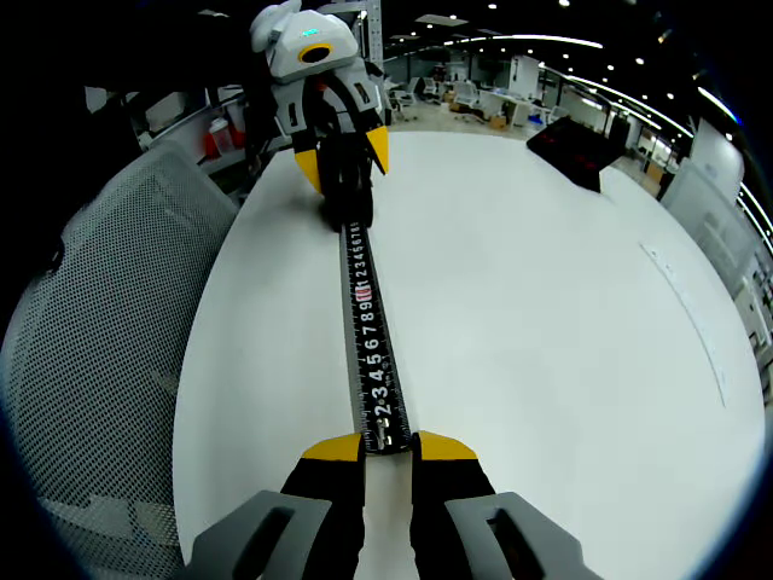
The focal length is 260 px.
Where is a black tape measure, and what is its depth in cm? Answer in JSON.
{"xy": [384, 428], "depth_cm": 11.8}
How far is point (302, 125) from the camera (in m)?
0.200
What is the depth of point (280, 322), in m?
0.171
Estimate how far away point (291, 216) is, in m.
0.253
